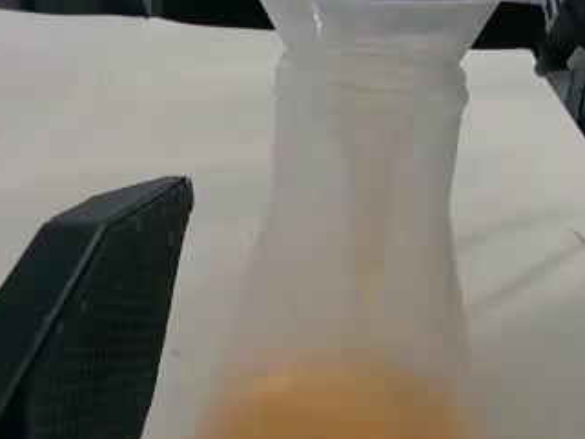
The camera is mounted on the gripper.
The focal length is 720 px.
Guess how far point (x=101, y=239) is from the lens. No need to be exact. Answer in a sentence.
Its depth is about 3 inches.
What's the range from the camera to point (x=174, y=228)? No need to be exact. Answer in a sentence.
It's roughly 4 inches from the lens.
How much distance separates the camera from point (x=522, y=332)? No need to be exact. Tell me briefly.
About 12 inches.
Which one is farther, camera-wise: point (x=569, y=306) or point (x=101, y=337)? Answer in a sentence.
Point (x=569, y=306) is more distant.
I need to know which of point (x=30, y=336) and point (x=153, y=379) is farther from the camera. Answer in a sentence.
Point (x=153, y=379) is farther.
